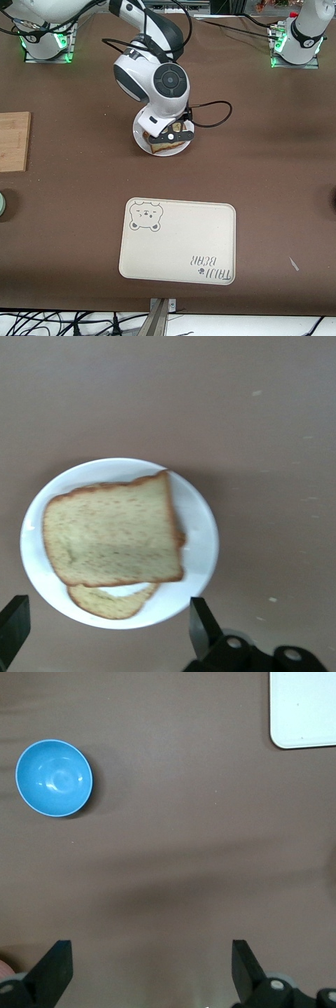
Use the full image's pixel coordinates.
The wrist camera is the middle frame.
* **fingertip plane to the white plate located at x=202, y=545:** 0.151 m
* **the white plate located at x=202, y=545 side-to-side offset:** Right by 0.096 m
